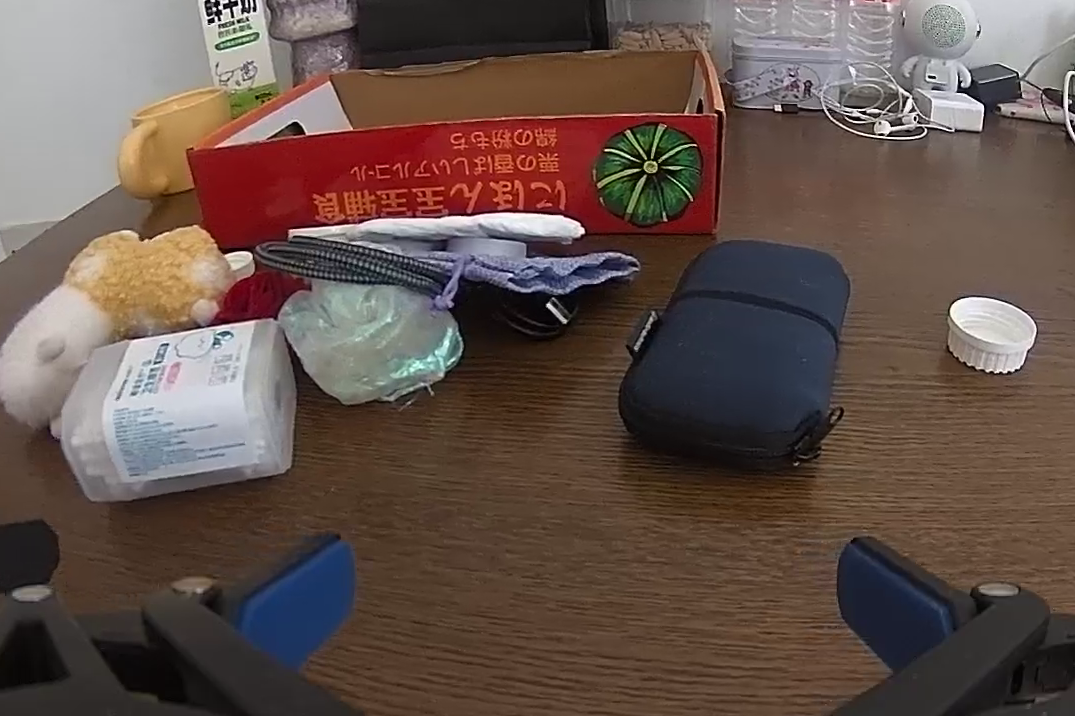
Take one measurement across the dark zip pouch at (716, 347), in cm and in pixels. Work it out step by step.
Actual size ≈ 7.4 cm
Opposite edges: (634, 334), (834, 366)
Apparent size = √((834 - 634)² + (366 - 334)²) = 203 px
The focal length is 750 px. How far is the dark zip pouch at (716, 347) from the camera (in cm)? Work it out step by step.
Distance from the camera = focal length × actual size / apparent size = 750 × 7.4 / 203 = 27.3 cm
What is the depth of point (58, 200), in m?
1.049
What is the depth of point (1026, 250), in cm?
38.9
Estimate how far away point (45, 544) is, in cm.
15.7
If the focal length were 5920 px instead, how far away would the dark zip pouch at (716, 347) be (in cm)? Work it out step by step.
Distance from the camera = focal length × actual size / apparent size = 5920 × 7.4 / 203 = 215.8 cm
